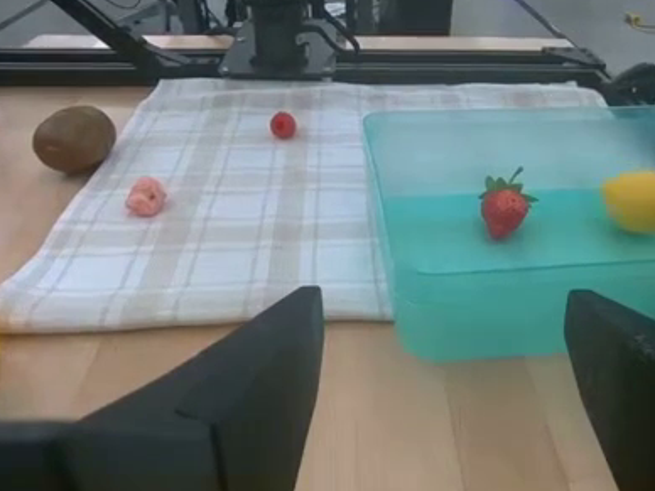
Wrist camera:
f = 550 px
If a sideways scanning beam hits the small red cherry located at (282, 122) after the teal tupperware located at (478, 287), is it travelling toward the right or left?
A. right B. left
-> B. left
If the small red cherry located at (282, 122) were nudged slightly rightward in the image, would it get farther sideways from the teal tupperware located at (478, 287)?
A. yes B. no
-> B. no
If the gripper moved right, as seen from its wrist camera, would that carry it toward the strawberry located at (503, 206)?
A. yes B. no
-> A. yes
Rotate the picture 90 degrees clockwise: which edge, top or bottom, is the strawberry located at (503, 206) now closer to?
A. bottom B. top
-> A. bottom
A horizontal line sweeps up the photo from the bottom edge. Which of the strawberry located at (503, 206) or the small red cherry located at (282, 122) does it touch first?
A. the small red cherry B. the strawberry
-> B. the strawberry
